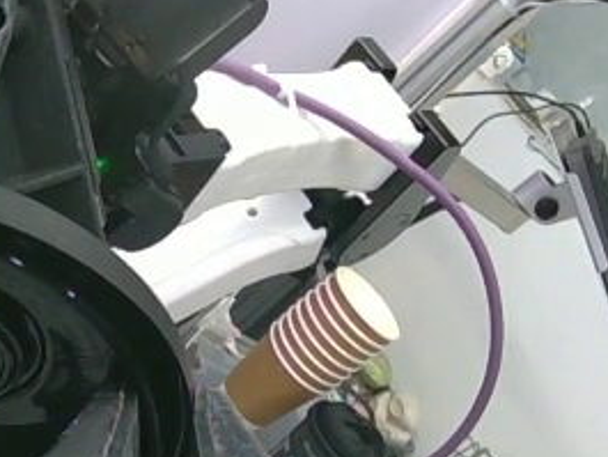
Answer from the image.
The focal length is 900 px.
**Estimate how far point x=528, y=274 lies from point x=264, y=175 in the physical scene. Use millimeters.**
2163 mm

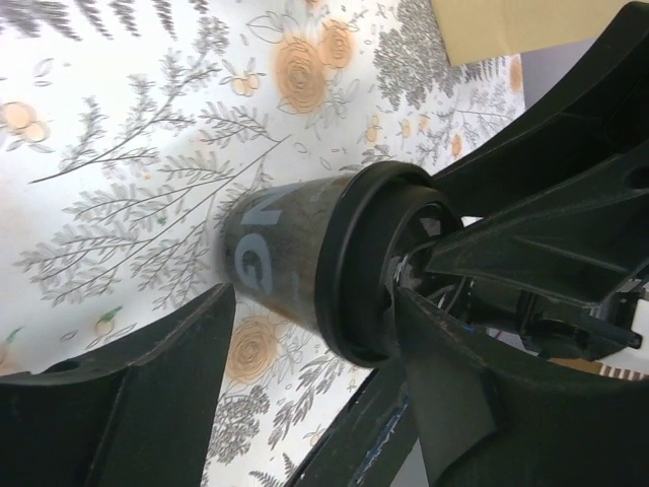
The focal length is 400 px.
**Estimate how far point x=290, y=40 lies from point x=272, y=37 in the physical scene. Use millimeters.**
15 mm

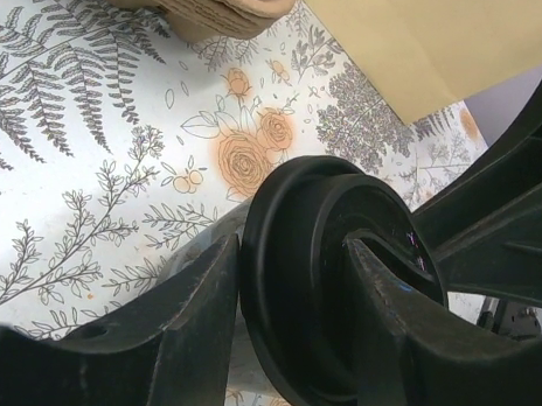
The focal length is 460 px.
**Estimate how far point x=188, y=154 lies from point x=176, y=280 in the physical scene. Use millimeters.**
154 mm

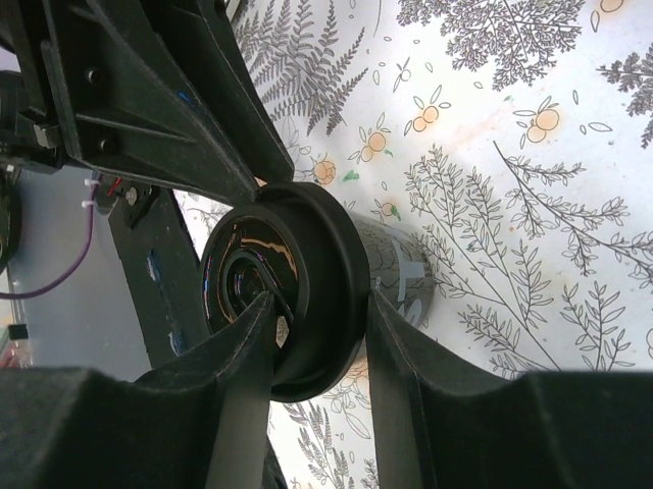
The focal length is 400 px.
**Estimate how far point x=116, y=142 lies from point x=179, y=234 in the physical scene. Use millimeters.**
226 mm

